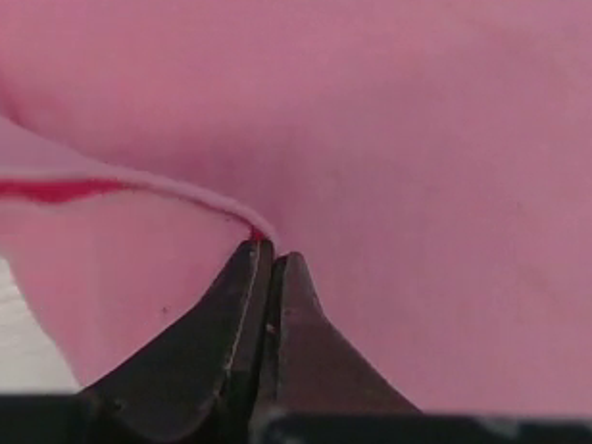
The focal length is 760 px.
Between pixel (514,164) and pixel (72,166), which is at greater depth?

Pixel (514,164).

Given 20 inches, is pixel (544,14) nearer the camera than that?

Yes.

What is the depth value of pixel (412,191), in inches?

10.4 inches.

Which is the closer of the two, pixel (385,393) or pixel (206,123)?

Pixel (385,393).

